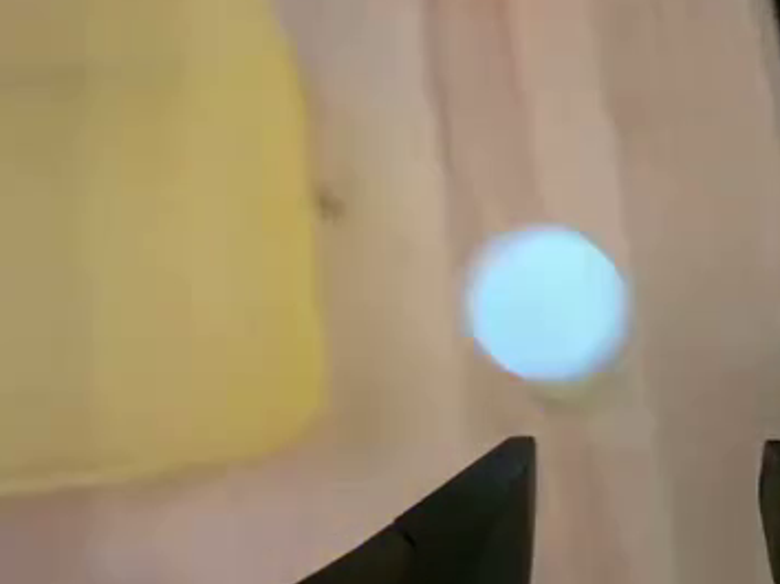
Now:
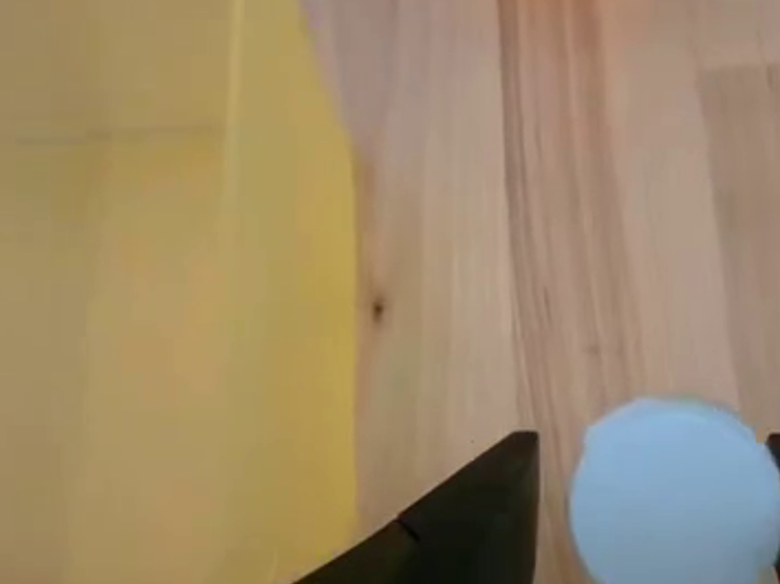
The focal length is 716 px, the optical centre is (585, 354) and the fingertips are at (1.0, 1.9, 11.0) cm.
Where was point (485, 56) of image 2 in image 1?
out of view
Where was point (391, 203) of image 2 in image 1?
[333, 120]
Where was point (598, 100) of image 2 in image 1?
[506, 20]
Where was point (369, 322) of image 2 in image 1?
[322, 224]
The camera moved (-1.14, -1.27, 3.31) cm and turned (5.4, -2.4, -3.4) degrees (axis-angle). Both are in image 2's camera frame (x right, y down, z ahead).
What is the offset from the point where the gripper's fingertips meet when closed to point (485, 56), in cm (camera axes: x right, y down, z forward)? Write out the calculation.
In image 1: out of view, so can't triangulate
Estimated depth ≈ 17.4 cm
Right of the camera = (x − centre x) × depth ÷ focal length = (485 − 585) × 17.4 ÷ 716 = -2.4 cm
Down from the camera = (y − centre y) × depth ÷ focal length = (56 − 354) × 17.4 ÷ 716 = -7.2 cm
Offset = (right, down, depth) − fingertips = (-2.4, -7.2, 17.4) − (1.0, 1.9, 11.0) = (-3.4, -9.1, 6.4) cm
Would the fingertips close on that exact spot? no
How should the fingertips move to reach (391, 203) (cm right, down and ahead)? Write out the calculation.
In image 1: (333, 120)
Lens distortion: small, but there's too little parallax to triangulate reliably
Estimated depth ≈ 16.4 cm
Right of the camera = (x − centre x) × depth ÷ focal length = (391 − 585) × 16.4 ÷ 716 = -4.4 cm
Down from the camera = (y − centre y) × depth ÷ focal length = (203 − 354) × 16.4 ÷ 716 = -3.5 cm
Offset = (right, down, depth) − fingertips = (-4.4, -3.5, 16.4) − (1.0, 1.9, 11.0) = (-5.4, -5.4, 5.4) cm
Would the fingertips close on that exact spot? no
